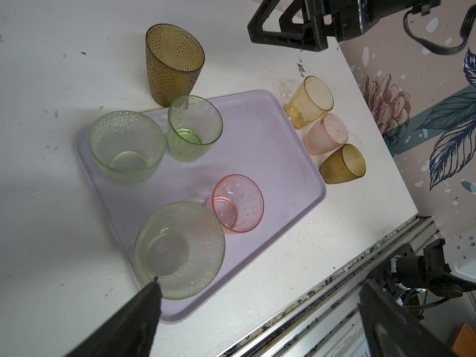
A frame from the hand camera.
- With respect to the dark brown dimpled tumbler at (174, 52), does a leftward slide of the gripper in the camera image move it away from it or toward it?
= toward it
- In the camera's view, would moving the gripper a little to the left bring it sideways nearer to the dark brown dimpled tumbler at (174, 52)?
= yes
